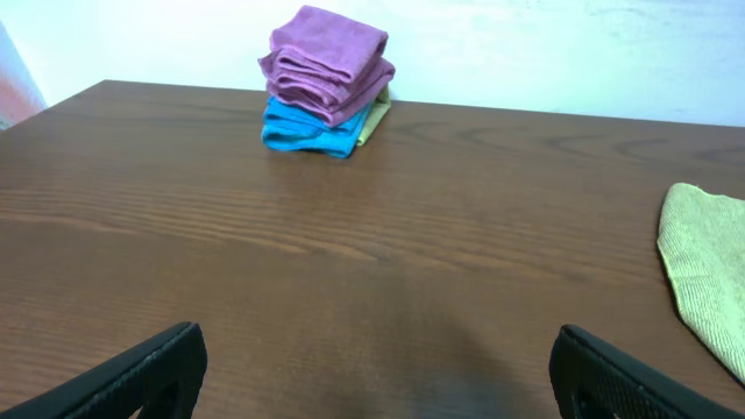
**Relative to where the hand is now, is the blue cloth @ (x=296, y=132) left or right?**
left

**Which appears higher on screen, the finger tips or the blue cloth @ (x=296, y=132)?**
the blue cloth @ (x=296, y=132)

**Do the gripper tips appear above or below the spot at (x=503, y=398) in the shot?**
above

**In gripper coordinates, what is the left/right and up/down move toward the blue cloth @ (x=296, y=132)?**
left: 9.5 centimeters, down: 4.3 centimeters

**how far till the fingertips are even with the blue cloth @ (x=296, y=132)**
around 37.6 centimeters

